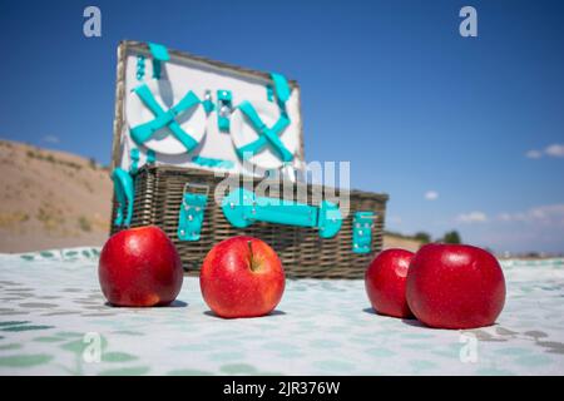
Depth-wise, which is further back, the red apple at <455, 286> or the picnic basket at <224, 207>? picnic basket
Depth reading at the wicker basket at <277, 236> (m)? Just the number. 0.912
Of the two, pixel <275, 187> and pixel <192, 77>, which one is farther back? pixel <192, 77>
need distance the wicker basket at <277, 236> to pixel <275, 187>
Report lengths in m. Just the number. 0.063
Tell me the distance from the viewpoint to pixel <123, 288>. Report lengths in m. Just the number. 0.632
For the log: distance between the red apple at <455, 286> and pixel <317, 214> (m)? Just the number. 0.383
What distance separates pixel <317, 214> from the camera (m)? Just the number. 0.941
